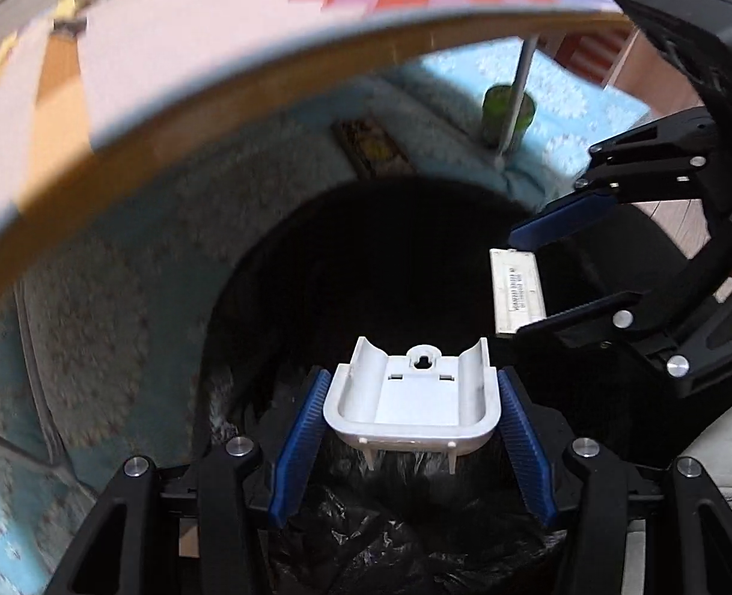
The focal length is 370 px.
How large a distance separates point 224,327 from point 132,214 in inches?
12.68

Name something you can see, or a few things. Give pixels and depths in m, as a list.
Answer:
- white plastic housing [412,402]: 0.131 m
- black-lined trash bin [403,546]: 0.132 m

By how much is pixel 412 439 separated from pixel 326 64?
112 mm

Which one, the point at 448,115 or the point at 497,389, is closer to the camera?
the point at 497,389

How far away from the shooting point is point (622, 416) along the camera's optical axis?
17.0 centimetres

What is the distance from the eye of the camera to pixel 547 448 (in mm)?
75

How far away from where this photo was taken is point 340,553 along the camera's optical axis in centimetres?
12.0

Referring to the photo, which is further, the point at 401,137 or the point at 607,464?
the point at 401,137

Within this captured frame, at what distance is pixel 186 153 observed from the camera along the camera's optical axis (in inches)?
3.39

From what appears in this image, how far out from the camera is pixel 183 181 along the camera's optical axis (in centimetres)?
39.1

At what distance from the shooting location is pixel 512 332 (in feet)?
0.49

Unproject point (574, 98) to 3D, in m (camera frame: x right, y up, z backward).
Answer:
(0.409, 0.403, -0.577)

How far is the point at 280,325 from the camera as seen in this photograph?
18.7 centimetres

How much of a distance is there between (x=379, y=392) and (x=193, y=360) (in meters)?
0.24

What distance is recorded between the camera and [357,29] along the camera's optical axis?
92mm

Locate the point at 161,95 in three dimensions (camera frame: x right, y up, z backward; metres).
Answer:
(-0.053, 0.049, -0.072)

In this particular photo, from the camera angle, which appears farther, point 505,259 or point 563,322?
point 505,259

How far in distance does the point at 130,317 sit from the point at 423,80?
21.76 inches
